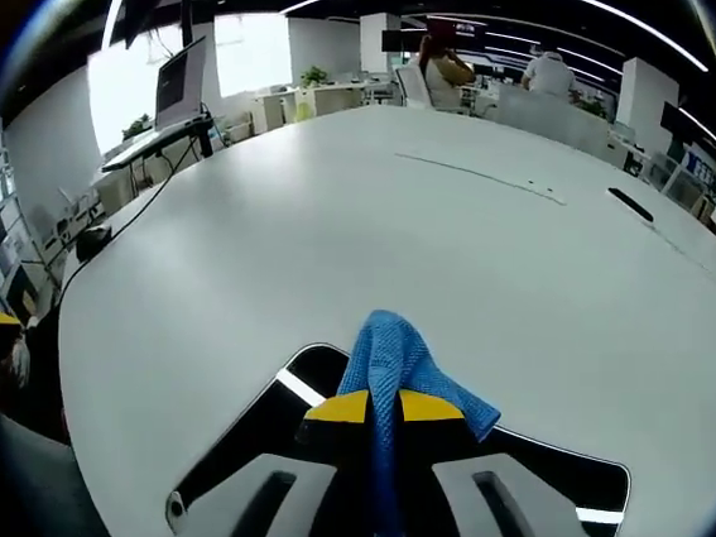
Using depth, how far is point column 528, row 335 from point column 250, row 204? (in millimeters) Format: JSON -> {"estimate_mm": 332}
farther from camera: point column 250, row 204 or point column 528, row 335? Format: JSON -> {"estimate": "point column 250, row 204"}
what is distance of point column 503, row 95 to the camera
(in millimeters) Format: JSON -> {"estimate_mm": 707}
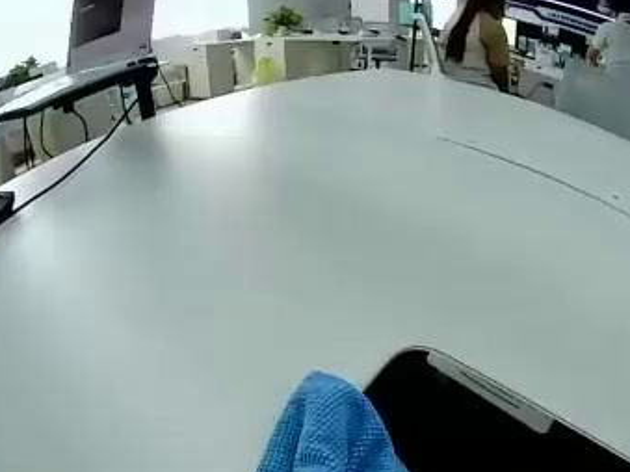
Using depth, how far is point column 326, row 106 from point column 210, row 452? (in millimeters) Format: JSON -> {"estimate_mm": 587}
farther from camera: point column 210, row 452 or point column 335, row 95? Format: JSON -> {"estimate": "point column 335, row 95"}
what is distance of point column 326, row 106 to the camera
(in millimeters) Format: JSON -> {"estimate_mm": 633}
